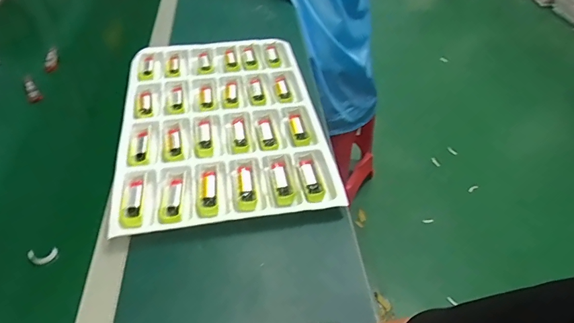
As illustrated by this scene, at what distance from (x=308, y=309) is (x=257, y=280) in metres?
0.072

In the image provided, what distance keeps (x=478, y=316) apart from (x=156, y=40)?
800mm

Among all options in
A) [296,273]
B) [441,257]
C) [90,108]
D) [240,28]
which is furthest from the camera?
[441,257]

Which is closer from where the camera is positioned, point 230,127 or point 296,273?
point 296,273

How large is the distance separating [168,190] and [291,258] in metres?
0.199

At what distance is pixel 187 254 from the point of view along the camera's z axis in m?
0.508

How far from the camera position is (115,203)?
0.536 meters

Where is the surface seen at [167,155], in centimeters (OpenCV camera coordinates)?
(-18.1, -1.0, 60.0)

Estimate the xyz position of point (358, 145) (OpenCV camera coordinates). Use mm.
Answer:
(276, -64, 1536)

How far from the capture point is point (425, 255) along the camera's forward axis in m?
1.508

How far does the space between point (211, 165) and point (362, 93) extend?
2.259 feet

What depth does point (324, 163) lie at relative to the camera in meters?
0.596

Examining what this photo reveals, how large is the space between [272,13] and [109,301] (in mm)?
689

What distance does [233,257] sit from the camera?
51.1 cm

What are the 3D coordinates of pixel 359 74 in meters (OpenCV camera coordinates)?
(0.204, -0.243, 1.113)

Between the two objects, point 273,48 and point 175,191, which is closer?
point 175,191

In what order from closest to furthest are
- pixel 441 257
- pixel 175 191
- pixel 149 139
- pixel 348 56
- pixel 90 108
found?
1. pixel 175 191
2. pixel 149 139
3. pixel 348 56
4. pixel 90 108
5. pixel 441 257

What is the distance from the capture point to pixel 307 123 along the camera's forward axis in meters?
0.655

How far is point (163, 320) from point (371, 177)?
120.2 cm

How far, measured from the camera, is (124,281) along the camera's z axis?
47.7 centimetres

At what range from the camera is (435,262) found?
1.493 meters

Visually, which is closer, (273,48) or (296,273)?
(296,273)

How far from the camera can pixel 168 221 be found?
51.5 centimetres
